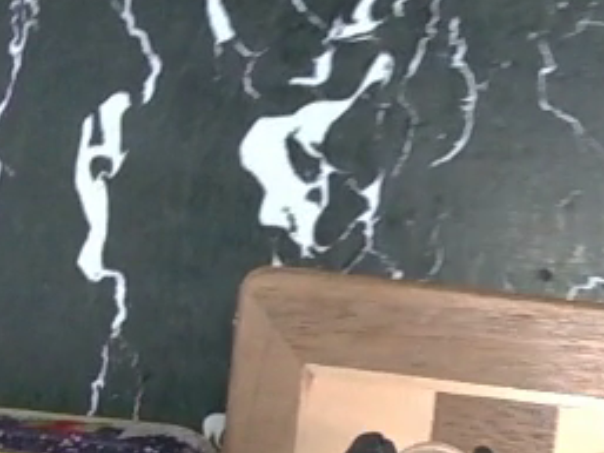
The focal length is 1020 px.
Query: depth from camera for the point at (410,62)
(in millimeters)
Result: 283
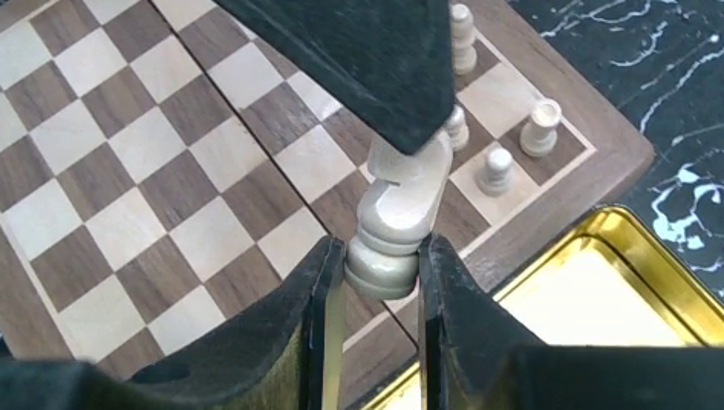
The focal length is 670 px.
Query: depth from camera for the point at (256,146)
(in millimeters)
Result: 325
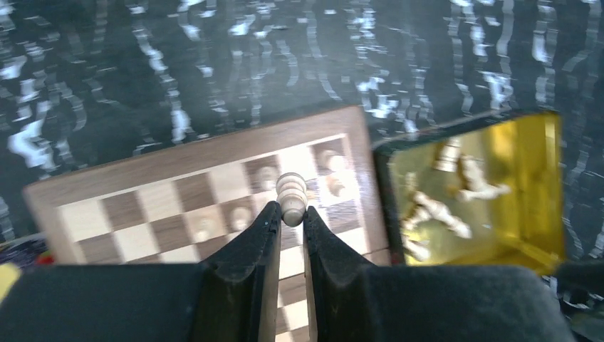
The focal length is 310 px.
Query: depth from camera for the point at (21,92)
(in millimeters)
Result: 251
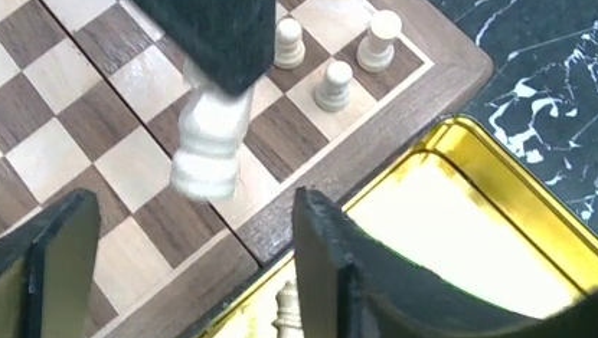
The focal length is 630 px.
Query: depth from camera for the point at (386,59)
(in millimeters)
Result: 286
